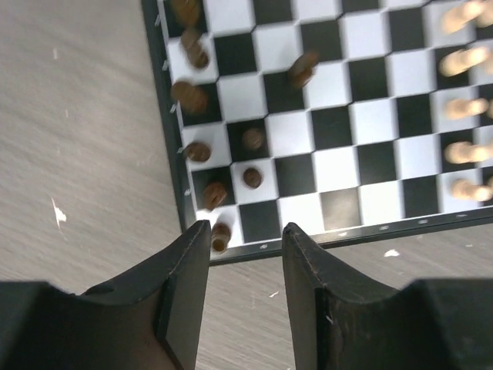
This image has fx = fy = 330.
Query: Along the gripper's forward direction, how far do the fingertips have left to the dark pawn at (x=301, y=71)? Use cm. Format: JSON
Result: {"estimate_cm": 11.7}
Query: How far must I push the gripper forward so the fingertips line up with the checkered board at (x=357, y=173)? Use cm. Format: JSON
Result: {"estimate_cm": 9.2}
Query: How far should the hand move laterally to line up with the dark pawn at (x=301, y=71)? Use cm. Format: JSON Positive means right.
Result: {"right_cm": 3.7}
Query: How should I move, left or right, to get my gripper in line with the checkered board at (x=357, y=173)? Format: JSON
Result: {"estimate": "right"}
